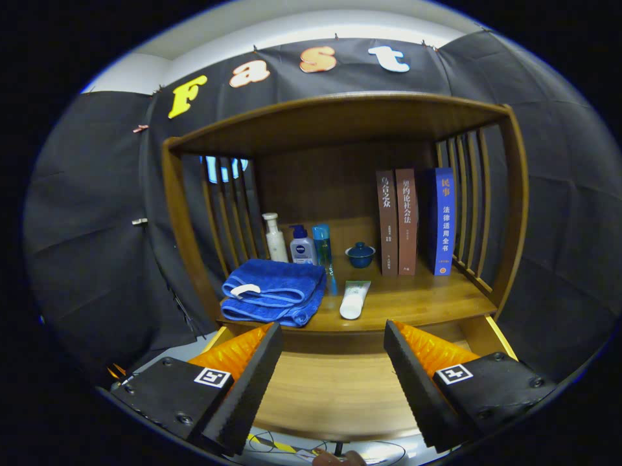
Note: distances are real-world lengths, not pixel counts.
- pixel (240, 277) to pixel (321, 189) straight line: 35.3 cm.
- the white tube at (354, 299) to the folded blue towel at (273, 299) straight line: 13.7 cm.
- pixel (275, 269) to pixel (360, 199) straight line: 32.0 cm.
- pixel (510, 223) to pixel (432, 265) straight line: 24.4 cm.
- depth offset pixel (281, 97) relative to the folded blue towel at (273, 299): 45.3 cm.
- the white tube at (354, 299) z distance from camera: 33.7 cm.
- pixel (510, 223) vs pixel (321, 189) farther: Pixel (321, 189).
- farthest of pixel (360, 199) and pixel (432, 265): Pixel (360, 199).
